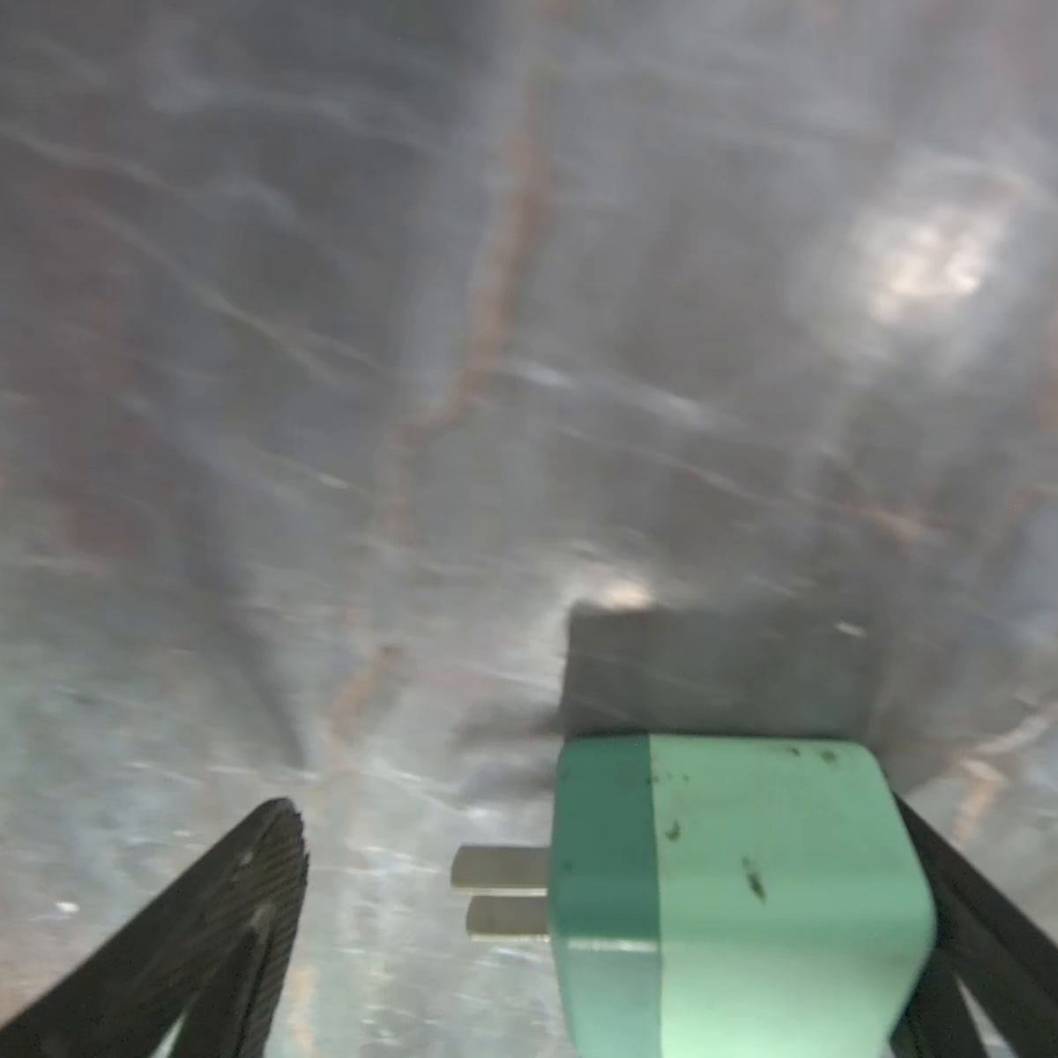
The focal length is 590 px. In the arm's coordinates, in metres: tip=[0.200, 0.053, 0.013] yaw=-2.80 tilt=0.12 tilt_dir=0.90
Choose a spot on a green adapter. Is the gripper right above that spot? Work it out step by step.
Green adapter: pixel (746, 879)
Spot straight below the gripper: (575, 849)
Gap right in the image ≈ 0.022 m
Gap up in the image ≈ 0.018 m, ignoring height (the point only appears below the landing spot because of the viewpoint)
Image right, in the arm's axes = (cos(yaw), sin(yaw)) = (cos(-2.80), sin(-2.80)) = (-0.942, -0.335)
Image up, in the arm's axes = (-sin(yaw), cos(yaw)) = (0.335, -0.942)
Move = gap right * image right + gap up * image up = 0.022 * (-0.942, -0.335) + 0.018 * (0.335, -0.942) = (-0.015, -0.024) m
New position = tip + move = (0.200, 0.053) + (-0.015, -0.024) = (0.185, 0.029) m
Distance to move = sqrt((-0.015)^2 + (-0.024)^2) = 0.028 m
Lined up (within 0.02 m)? 0.028 >= 0.02, so no
